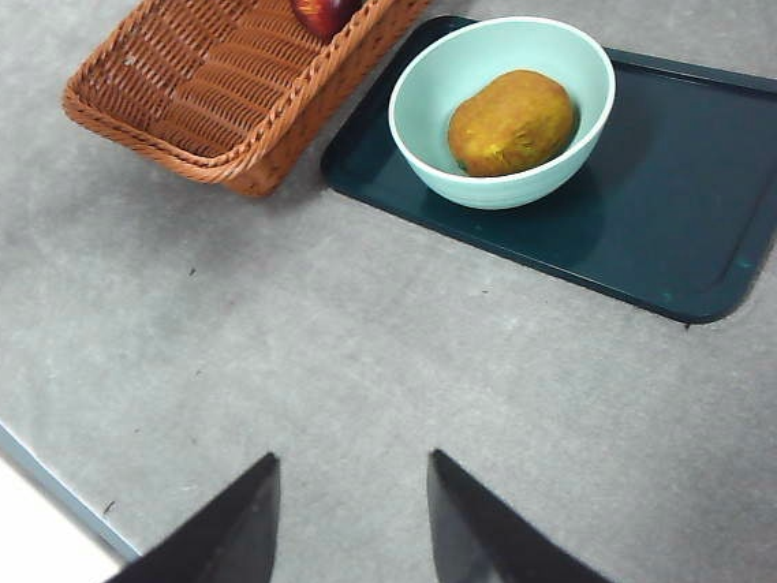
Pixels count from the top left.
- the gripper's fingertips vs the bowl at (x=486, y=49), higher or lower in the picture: lower
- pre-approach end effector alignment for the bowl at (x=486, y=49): 8.2 centimeters to the right, 9.2 centimeters up
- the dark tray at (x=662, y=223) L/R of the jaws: right
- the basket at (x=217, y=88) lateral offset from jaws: 10.6 centimeters to the left
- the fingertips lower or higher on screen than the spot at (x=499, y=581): higher
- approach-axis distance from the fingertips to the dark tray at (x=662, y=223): 23.2 centimeters
